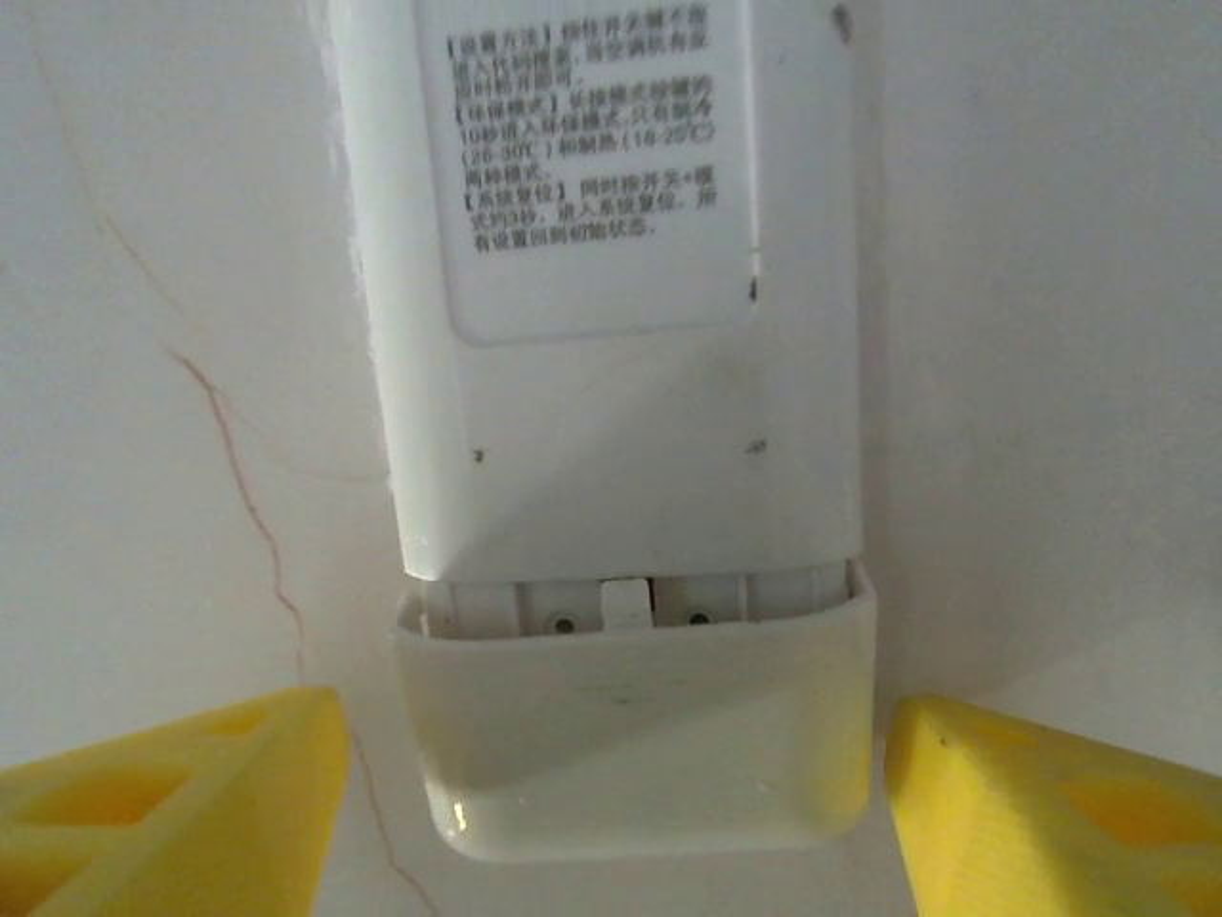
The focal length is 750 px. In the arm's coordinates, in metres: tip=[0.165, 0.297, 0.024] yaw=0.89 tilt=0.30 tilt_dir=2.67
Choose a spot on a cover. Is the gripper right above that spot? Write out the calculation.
Cover: at (631, 744)
Going straight down, the gripper lands at: (618, 727)
Gap right in the picture: about 0.002 m
Gap up in the picture: about 0.003 m
Picture right, in the arm's axes = (cos(yaw), sin(yaw)) = (cos(0.89), sin(0.89)) = (0.629, 0.777)
Picture up, in the arm's axes = (-sin(yaw), cos(yaw)) = (-0.777, 0.629)
Move = gap right * picture right + gap up * picture up = 0.002 * (0.629, 0.777) + 0.003 * (-0.777, 0.629) = (-0.001, 0.003) m
New position = tip + move = (0.165, 0.297) + (-0.001, 0.003) = (0.164, 0.300) m
Length of the move = sqrt((-0.001)^2 + 0.003^2) = 0.003 m
Lined up (within 0.02 m)? 0.003 < 0.02, so yes
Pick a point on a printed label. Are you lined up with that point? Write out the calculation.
Printed label: at (581, 153)
Going straight down, the gripper lands at: (618, 727)
Gap right in the picture: about -0.004 m
Gap up in the picture: about 0.067 m
Picture right, in the arm's axes = (cos(yaw), sin(yaw)) = (cos(0.89), sin(0.89)) = (0.629, 0.777)
Picture up, in the arm's axes = (-sin(yaw), cos(yaw)) = (-0.777, 0.629)
Move = gap right * picture right + gap up * picture up = -0.004 * (0.629, 0.777) + 0.067 * (-0.777, 0.629) = (-0.055, 0.039) m
New position = tip + move = (0.165, 0.297) + (-0.055, 0.039) = (0.110, 0.336) m
Length of the move = sqrt((-0.055)^2 + 0.039^2) = 0.067 m
Lined up (within 0.02 m)? 0.067 >= 0.02, so no
